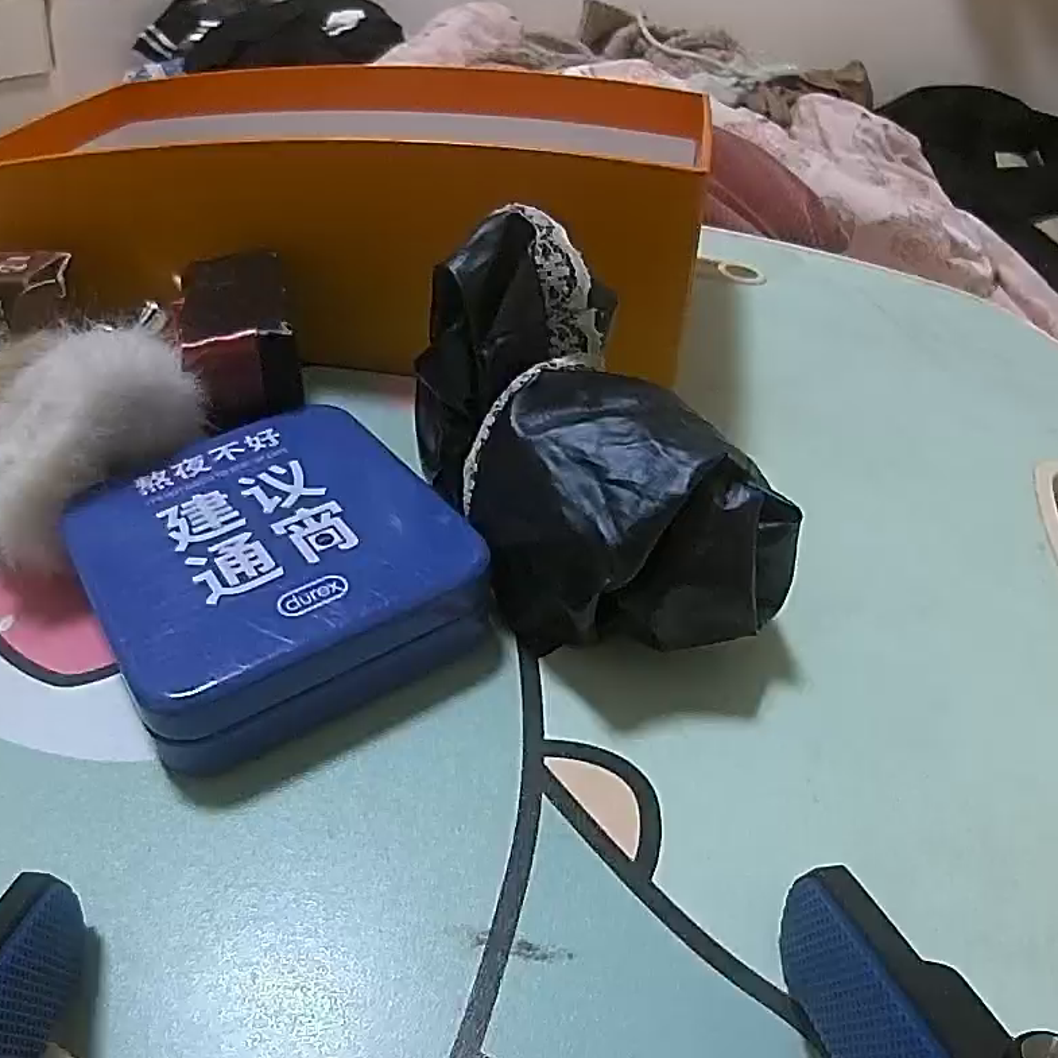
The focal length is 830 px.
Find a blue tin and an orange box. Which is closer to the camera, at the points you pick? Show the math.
Blue tin: pixel (271, 580), depth ≈ 13.0 cm
Orange box: pixel (361, 171), depth ≈ 16.8 cm
Compare the depths: 13.0 < 16.8
Closer: blue tin
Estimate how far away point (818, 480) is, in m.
0.188
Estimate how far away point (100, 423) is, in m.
0.144
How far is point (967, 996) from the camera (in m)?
0.069
